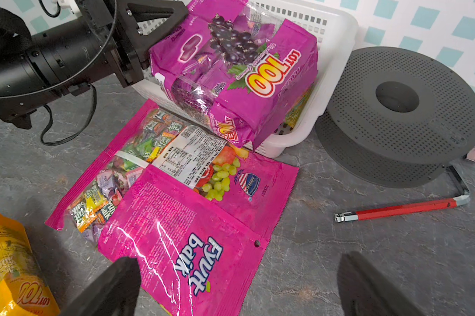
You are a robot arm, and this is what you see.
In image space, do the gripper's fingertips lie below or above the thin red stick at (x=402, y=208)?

below

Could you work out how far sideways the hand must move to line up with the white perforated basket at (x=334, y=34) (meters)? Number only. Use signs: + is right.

0.158

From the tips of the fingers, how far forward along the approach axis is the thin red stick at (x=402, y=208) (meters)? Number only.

0.184

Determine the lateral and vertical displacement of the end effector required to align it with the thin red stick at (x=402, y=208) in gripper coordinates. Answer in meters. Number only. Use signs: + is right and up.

[0.210, -0.134]

